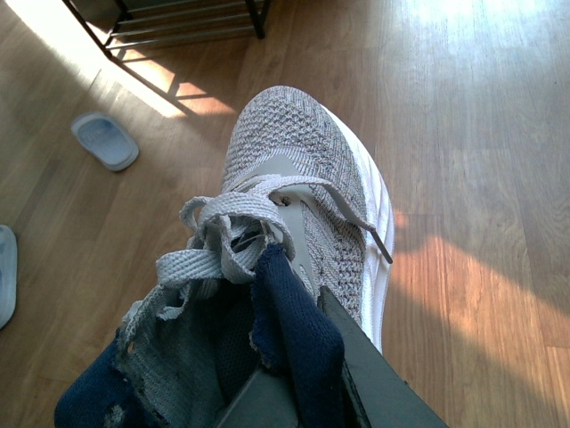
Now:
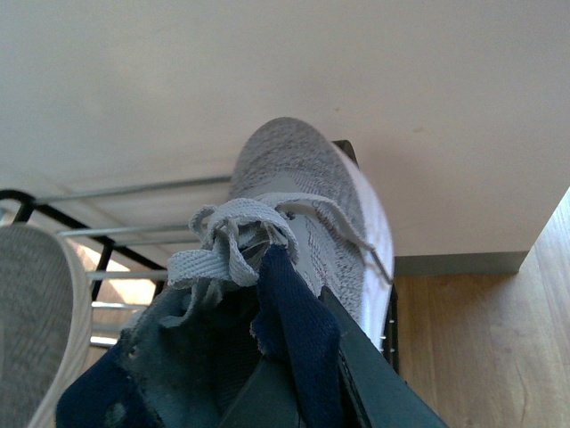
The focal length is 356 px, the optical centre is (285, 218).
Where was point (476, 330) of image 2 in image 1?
hidden
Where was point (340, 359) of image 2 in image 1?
on the gripper
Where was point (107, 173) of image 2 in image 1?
out of view
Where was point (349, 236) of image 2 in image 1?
moved
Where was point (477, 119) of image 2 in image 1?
out of view
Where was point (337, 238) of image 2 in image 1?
moved
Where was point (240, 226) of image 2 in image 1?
moved
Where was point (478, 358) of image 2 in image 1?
hidden
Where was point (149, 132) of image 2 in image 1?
out of view
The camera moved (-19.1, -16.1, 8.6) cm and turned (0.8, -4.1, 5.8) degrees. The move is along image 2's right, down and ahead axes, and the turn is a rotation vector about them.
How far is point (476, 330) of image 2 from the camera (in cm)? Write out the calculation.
Match in image 1: hidden, so can't triangulate
Depth ≈ 68.3 cm
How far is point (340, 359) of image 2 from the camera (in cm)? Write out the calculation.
Match in image 1: it moves with the camera, so can't triangulate
Depth ≈ 6.8 cm
